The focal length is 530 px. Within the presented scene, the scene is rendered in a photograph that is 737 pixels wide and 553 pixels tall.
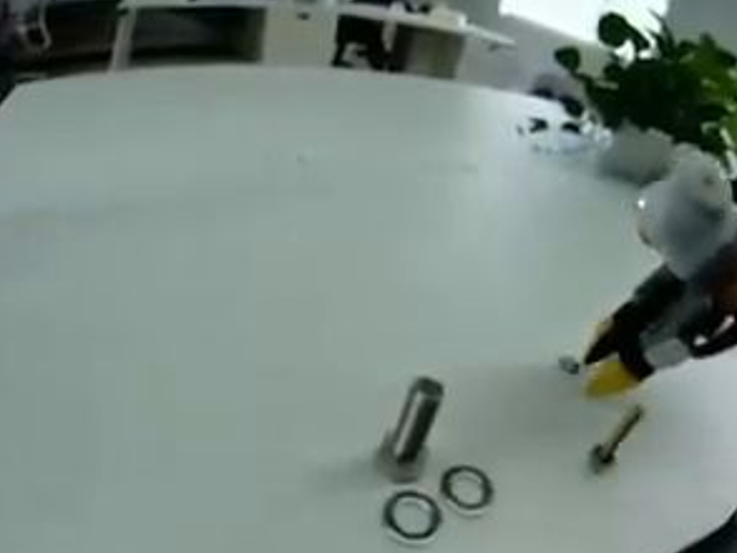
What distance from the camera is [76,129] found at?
2.354 ft

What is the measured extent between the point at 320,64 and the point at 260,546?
9.920 ft

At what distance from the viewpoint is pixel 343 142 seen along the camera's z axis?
0.78 m

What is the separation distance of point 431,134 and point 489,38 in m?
2.71

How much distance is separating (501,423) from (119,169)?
1.724ft

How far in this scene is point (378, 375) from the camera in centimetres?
37.8

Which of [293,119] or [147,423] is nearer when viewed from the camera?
[147,423]

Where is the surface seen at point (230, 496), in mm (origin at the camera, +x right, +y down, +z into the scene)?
(-78, 122, 274)

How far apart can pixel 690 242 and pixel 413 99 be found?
86.1cm

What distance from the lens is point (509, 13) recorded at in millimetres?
3991

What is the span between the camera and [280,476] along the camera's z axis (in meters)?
0.29

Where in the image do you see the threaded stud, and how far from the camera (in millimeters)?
[413, 423], 290 millimeters

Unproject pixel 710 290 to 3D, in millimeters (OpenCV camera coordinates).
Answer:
(234, -5, 313)

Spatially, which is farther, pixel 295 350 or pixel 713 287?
pixel 295 350

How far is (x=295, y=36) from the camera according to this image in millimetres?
2802

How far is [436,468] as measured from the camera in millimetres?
319

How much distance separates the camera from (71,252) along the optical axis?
0.45 meters

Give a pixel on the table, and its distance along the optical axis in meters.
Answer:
(172, 277), 0.434 meters

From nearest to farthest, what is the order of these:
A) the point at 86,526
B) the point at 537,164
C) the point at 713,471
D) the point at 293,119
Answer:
the point at 86,526
the point at 713,471
the point at 293,119
the point at 537,164
